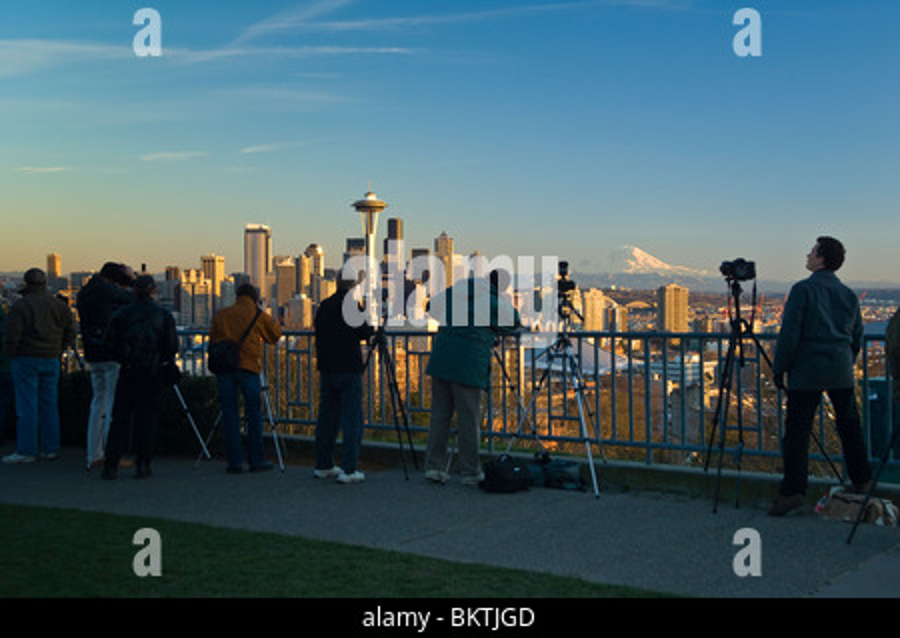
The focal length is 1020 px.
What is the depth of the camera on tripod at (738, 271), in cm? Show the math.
Opposite edges: (719, 270), (756, 266)
Physical span ≈ 32.8 cm
Span in the image = √((756 - 719)² + (270 - 266)²) = 37 px
Distance from the camera = focal length · physical span / span in the image = 1020 · 32.8 / 37 = 904.2 cm
